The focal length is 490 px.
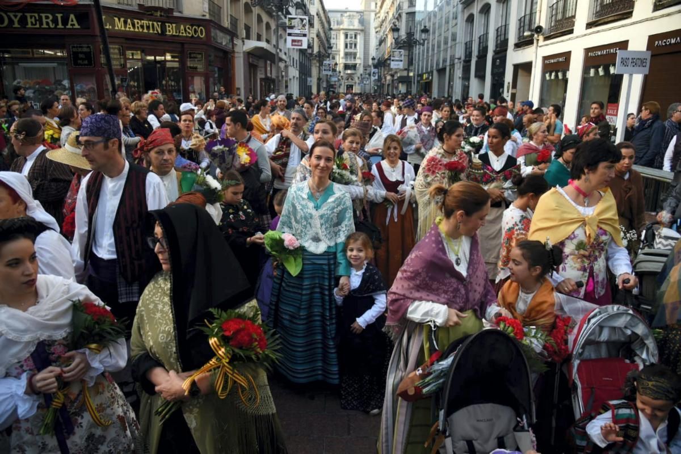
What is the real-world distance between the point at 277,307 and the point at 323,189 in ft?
3.71

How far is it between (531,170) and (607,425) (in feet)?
14.6

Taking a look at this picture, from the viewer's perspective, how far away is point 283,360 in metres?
4.34

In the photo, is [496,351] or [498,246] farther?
[498,246]

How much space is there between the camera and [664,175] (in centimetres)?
755

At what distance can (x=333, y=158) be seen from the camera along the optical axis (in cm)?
448

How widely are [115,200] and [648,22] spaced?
14.4 metres

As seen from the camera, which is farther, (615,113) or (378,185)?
(615,113)

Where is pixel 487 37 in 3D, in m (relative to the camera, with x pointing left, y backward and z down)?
(-8.72, -29.05, -11.24)

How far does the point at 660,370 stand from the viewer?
2746 millimetres

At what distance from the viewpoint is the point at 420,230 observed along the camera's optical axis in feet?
20.5

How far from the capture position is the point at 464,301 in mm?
3051

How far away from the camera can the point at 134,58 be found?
2019 cm

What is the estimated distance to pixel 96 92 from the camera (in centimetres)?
1784

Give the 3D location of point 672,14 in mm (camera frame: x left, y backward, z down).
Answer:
(-7911, -11641, -5060)

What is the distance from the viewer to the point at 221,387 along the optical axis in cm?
243

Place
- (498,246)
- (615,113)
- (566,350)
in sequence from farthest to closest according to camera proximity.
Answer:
(615,113), (498,246), (566,350)

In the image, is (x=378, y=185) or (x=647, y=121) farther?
(x=647, y=121)

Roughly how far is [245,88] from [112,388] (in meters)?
30.3

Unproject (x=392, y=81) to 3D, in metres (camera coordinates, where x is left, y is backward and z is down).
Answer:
(-7.35, -69.25, -20.62)

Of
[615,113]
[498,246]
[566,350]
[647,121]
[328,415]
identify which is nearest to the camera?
[566,350]

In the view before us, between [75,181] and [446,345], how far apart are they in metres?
3.75

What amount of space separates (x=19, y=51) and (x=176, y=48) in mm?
6696
